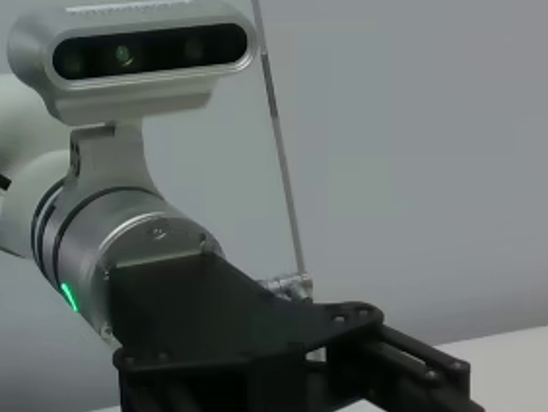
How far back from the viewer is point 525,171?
83.5cm

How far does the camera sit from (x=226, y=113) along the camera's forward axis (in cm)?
80.0

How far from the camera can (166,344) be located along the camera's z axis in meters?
0.41

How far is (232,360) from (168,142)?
1.379 feet

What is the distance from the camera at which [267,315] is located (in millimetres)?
423

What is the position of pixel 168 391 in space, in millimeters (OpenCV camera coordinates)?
(-35, 61, 389)

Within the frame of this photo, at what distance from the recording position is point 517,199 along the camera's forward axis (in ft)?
2.75

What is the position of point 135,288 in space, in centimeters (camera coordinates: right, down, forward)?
(-5.3, 3.2, 45.0)

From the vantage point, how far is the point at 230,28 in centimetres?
48.0

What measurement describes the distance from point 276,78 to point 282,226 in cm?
10.3

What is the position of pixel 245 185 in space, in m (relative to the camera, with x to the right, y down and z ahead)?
(-0.019, -0.014, 0.812)

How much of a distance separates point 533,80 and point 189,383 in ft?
1.62

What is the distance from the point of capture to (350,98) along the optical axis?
2.651 ft

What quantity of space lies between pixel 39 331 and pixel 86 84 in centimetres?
38.8

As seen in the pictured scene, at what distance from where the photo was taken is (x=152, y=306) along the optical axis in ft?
1.42

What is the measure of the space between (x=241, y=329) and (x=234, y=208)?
40.3 cm

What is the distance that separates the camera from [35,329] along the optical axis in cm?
81.0

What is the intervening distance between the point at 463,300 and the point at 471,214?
6.1cm
